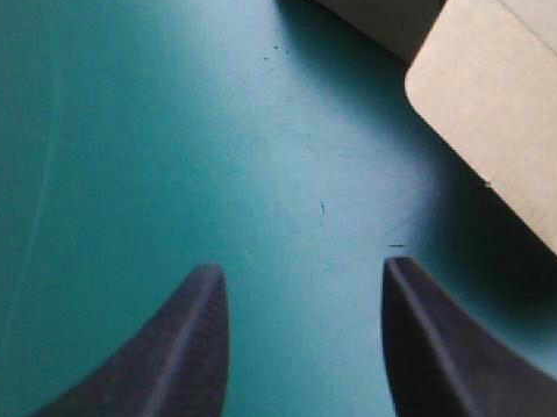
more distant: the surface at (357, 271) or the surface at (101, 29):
The surface at (101, 29)
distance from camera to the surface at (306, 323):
0.308 m
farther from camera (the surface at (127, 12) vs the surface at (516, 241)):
The surface at (127, 12)
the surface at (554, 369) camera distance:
0.281 m
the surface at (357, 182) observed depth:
0.346 m
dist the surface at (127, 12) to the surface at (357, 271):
0.282 m
